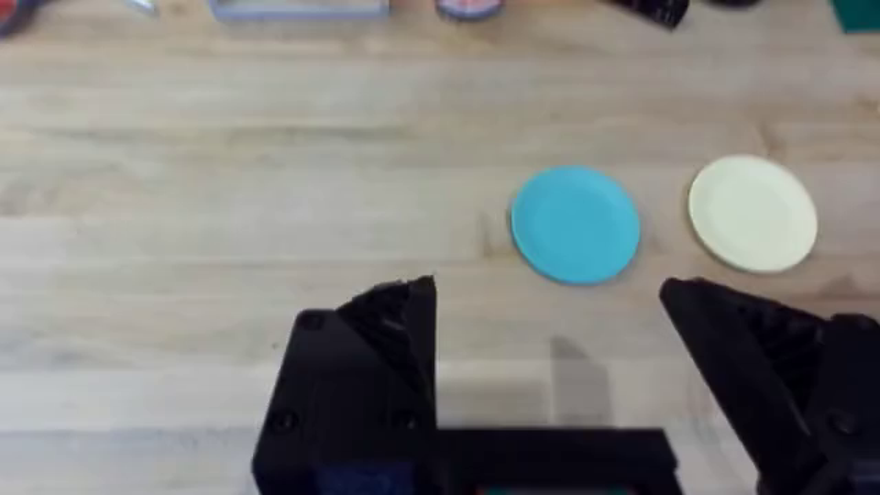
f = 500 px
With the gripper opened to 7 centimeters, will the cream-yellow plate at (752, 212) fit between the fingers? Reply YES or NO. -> NO
